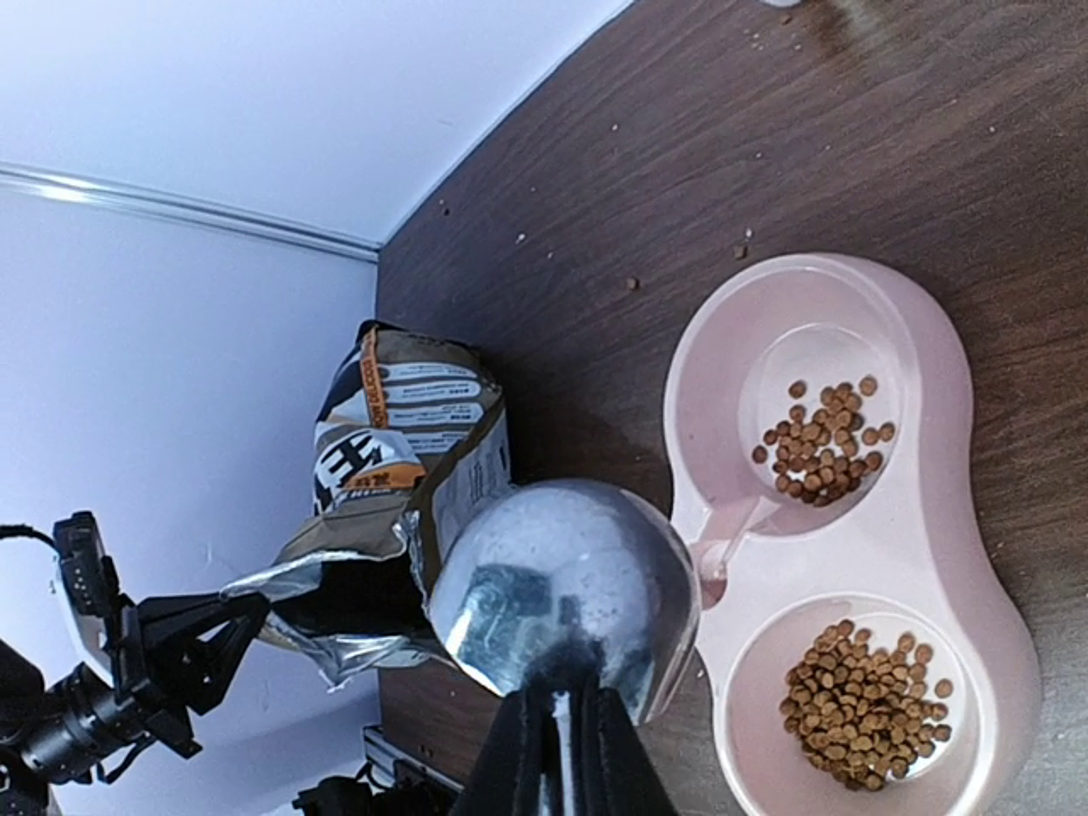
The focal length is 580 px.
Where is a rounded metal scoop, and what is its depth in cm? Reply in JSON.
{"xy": [568, 577], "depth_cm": 9.6}
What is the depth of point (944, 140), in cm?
22.9
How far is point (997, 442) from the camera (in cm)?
20.4
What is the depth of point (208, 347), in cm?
69.6
